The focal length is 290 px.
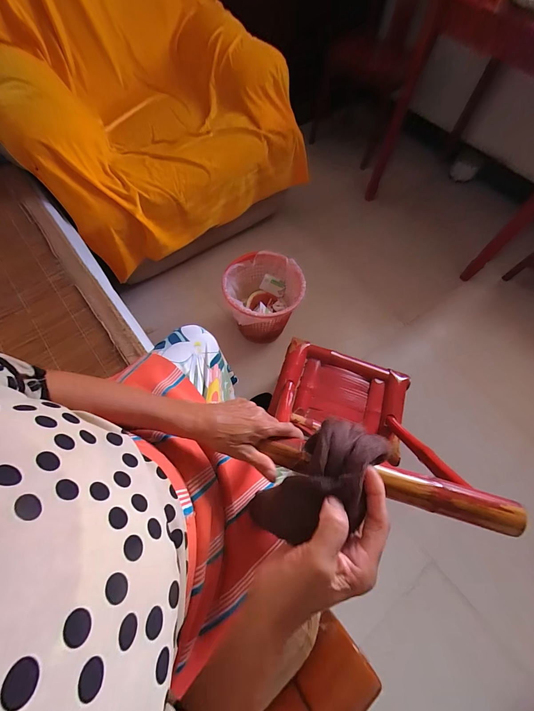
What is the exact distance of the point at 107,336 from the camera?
0.683 m

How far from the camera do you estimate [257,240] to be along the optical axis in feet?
4.973

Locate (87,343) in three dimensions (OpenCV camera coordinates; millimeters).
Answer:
(-421, -29, 677)

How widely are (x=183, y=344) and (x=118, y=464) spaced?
0.366 meters

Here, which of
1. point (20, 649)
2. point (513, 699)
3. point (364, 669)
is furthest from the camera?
point (513, 699)

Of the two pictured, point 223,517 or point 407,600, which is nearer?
point 223,517

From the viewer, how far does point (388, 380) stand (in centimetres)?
84.0

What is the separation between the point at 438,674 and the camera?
2.598 feet

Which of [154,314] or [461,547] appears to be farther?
[154,314]

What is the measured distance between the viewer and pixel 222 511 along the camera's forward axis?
1.382ft

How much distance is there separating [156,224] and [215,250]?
432 millimetres

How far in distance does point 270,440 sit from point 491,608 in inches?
38.98

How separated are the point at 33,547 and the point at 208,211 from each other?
120.9 cm

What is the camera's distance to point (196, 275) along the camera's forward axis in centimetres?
160.9

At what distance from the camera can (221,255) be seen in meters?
1.539

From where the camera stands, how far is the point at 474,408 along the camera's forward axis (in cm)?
133.6

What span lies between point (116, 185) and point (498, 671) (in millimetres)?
1799

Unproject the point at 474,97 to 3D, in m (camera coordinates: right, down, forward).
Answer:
(1.188, -1.478, 1.655)

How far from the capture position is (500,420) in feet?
4.103

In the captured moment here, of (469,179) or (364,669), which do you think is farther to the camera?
(469,179)

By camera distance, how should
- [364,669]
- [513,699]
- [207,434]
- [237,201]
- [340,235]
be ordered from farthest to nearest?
[340,235] → [237,201] → [513,699] → [364,669] → [207,434]

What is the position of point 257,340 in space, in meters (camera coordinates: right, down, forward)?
(-0.039, -0.060, 1.166)

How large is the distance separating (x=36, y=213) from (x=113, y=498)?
3.396 ft
